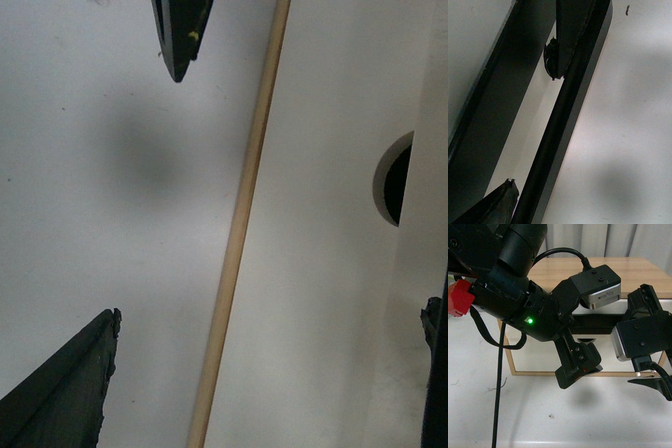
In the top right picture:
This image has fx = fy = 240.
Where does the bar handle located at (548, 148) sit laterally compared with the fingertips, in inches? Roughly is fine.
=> Best guess: 1 inch to the left.
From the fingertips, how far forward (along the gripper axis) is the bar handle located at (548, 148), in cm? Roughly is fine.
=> 1 centimeter forward.
